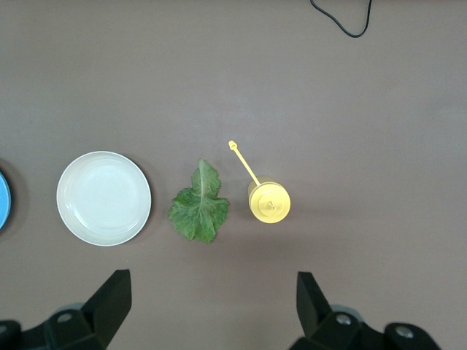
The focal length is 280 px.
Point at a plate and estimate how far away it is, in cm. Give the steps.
Position in the image: (103, 189)
Opposite edges: (103, 151), (103, 246)
Apparent size = 246 - 151 = 95 px
True size: about 19.9 cm
Depth = focal length * true size / apparent size = 280 * 19.9 / 95 = 58.7 cm
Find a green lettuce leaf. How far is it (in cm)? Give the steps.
Position in the image: (197, 213)
Opposite edges: (182, 234), (219, 180)
Apparent size = sqrt((219 - 182)^2 + (234 - 180)^2) = 65 px
True size: about 14.0 cm
Depth = focal length * true size / apparent size = 280 * 14.0 / 65 = 60.3 cm
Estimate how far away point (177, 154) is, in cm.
59.4
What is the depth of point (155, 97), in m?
0.586
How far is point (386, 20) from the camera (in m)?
0.564
